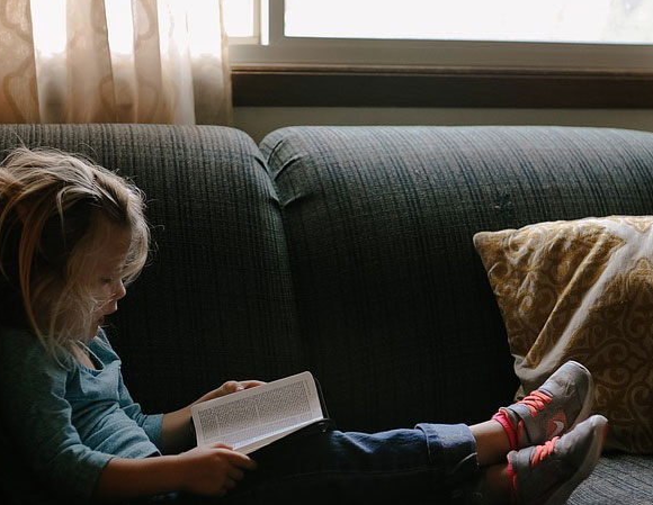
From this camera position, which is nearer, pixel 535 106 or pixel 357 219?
pixel 357 219

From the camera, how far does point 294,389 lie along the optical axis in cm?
144

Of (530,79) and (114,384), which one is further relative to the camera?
(530,79)

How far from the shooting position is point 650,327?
5.09 ft

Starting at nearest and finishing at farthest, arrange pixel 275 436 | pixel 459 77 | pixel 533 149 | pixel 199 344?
pixel 275 436, pixel 199 344, pixel 533 149, pixel 459 77

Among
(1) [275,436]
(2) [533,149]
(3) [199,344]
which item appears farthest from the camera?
(2) [533,149]

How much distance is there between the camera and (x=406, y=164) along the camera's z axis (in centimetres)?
182

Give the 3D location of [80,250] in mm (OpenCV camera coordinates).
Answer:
(-319, -3, 1288)

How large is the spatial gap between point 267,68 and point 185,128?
1.42 feet

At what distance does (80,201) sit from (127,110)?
2.39 feet

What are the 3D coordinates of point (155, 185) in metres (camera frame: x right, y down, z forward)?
(-0.29, -0.11, 1.67)

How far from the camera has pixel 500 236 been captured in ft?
5.65

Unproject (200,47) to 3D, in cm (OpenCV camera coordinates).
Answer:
(-26, -43, 204)

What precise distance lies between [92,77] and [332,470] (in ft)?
3.27

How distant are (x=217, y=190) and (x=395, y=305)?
36 cm

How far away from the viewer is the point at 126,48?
6.54 feet

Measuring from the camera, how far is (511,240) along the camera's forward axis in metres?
1.71

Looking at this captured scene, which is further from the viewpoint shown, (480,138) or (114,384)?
(480,138)

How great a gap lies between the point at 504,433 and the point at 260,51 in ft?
3.80

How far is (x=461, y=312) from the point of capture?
5.66 ft

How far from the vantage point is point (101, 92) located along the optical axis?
194 cm

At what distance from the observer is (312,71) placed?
220 centimetres

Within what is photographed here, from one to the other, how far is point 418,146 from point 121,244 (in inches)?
29.0
